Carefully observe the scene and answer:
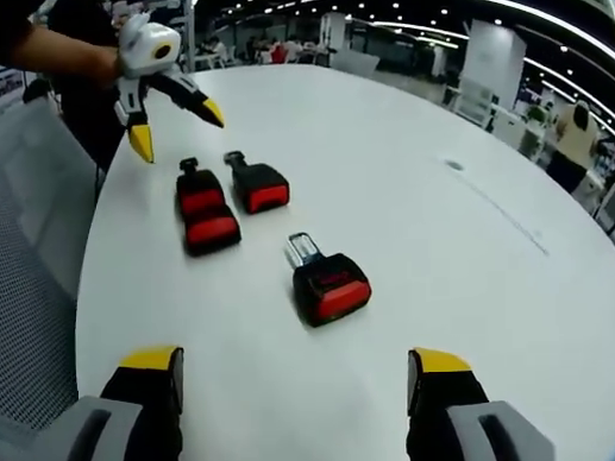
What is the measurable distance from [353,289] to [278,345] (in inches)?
2.87

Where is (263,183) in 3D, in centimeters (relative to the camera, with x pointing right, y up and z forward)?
(-5.0, 5.4, 28.1)

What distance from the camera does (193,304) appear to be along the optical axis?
196mm

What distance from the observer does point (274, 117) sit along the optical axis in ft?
1.839

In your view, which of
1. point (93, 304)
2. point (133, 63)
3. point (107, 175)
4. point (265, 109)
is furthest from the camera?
point (265, 109)

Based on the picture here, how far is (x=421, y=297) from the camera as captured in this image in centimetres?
22.4

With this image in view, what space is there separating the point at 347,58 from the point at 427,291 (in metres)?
1.775

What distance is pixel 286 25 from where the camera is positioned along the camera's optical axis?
4564mm

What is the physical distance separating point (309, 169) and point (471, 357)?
0.327m

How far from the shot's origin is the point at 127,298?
0.187 m

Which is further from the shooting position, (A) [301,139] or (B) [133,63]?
(A) [301,139]

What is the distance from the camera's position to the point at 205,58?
343.0 cm

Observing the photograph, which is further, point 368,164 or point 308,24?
point 308,24

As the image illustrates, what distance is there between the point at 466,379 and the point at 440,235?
0.845ft

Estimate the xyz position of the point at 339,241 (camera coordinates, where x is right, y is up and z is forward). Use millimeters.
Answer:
(35, -12, 269)

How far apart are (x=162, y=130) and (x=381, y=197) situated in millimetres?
502

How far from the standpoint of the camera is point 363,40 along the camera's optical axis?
4543 mm

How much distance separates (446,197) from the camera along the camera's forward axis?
1.198 feet

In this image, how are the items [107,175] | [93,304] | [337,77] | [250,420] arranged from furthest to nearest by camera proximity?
[337,77] → [107,175] → [93,304] → [250,420]

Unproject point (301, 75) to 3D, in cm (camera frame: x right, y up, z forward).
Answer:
(-1.6, 82.0, 115.4)

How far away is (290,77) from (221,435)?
4.202 feet

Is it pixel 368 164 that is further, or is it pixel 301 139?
pixel 301 139

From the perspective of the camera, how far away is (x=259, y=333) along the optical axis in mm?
186
